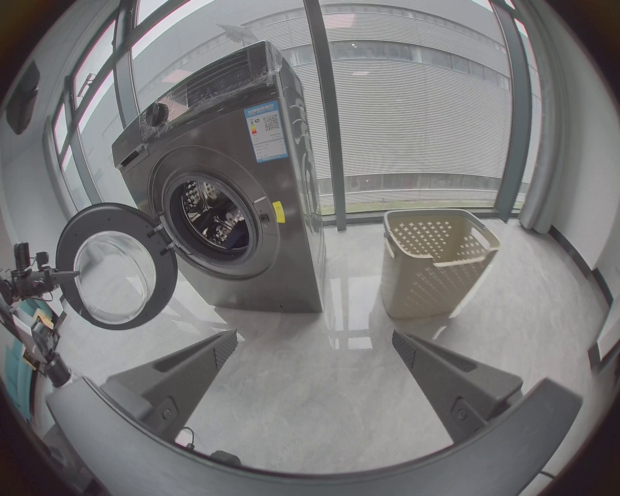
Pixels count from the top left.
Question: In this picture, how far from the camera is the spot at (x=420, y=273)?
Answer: 42.0 cm

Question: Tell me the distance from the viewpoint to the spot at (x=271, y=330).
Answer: 64.6 cm

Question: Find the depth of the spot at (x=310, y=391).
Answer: 44.4 cm

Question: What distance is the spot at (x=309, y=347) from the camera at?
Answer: 57.1 cm

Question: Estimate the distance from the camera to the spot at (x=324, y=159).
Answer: 93.9 cm

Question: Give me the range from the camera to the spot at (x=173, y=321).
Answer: 71.6 cm

